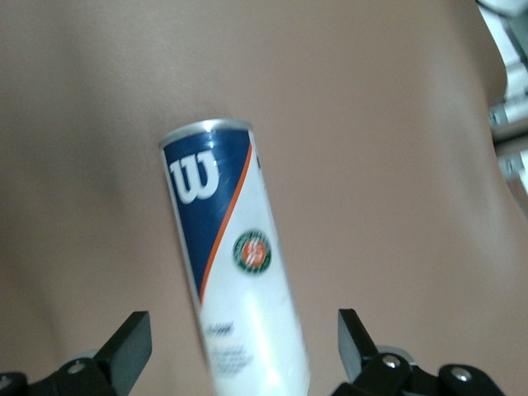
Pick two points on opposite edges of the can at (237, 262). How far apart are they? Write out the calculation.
Physical size ≈ 6.3 cm
Endpoints: (187, 274), (280, 252)
Size in pixels = sqrt((280 - 187)^2 + (274 - 252)^2) = 96 px
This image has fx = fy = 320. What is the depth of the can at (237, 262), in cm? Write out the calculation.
Distance from the camera = focal length * physical size / size in pixels = 320 * 6.3 / 96 = 21.0 cm
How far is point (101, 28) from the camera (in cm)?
24.4
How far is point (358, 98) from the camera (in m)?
0.311
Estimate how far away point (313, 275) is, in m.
0.292
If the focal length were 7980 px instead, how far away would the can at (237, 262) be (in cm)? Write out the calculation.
Distance from the camera = focal length * physical size / size in pixels = 7980 * 6.3 / 96 = 523.7 cm
